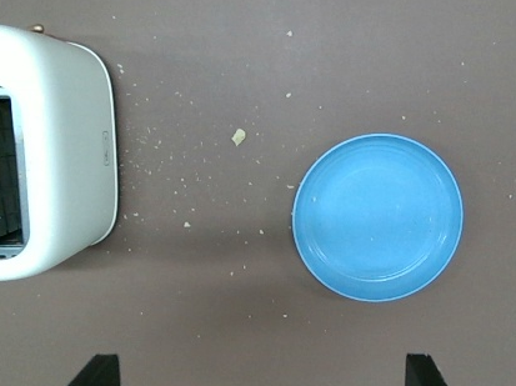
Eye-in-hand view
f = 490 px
From the camera's view, to sweep the toaster away from the gripper, do you sweep to the left? -> yes
Which border of the image, right or left, is farther from the toaster? -> right
Measured horizontally, which side edge of the photo is a shorter distance from the blue plate at (379,206): right or left? -> right
